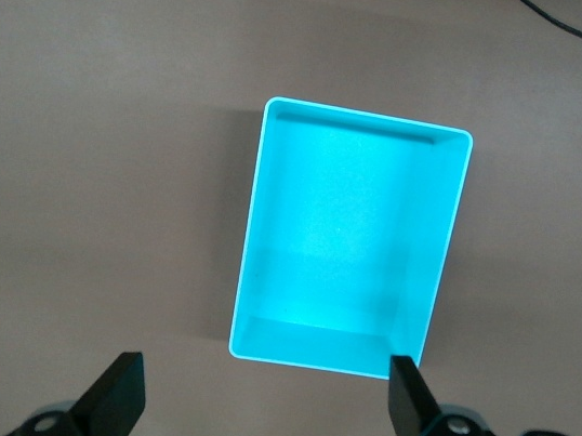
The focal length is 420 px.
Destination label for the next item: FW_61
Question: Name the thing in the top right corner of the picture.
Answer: It is a thin black cable or cord.

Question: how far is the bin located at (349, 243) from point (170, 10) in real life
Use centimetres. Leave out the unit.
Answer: 39.2

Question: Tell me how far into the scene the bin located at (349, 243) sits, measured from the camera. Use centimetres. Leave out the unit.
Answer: 59.1

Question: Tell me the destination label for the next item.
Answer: The destination label is FW_61.

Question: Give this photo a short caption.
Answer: Empty bright blue bin seen from above

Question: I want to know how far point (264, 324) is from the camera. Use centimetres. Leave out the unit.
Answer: 59.8

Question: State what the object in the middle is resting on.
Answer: It is resting on a plain grey-brown surface.

